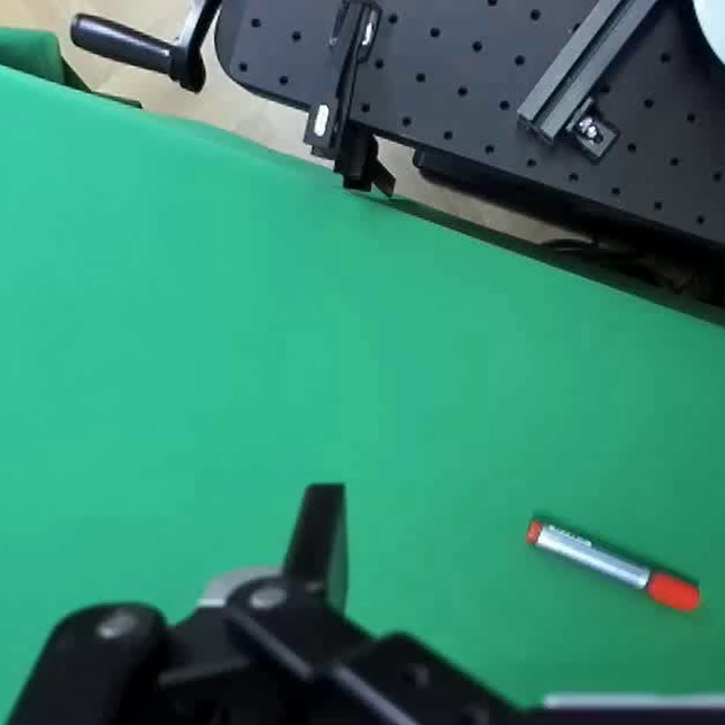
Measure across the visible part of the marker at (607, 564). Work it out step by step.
Real size ≈ 13.0 cm
Edges: (528, 531), (699, 603)
Size in the image = √((699 − 528)² + (603 − 531)²) = 186 px
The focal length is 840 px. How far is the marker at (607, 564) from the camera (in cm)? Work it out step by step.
Distance = focal length × real size ÷ size in the image = 840 × 13.0 ÷ 186 = 58.7 cm
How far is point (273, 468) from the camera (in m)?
0.63
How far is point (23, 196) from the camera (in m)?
0.63
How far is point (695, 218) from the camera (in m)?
0.57
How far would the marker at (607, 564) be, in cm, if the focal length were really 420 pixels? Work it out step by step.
Distance = focal length × real size ÷ size in the image = 420 × 13.0 ÷ 186 = 29.4 cm
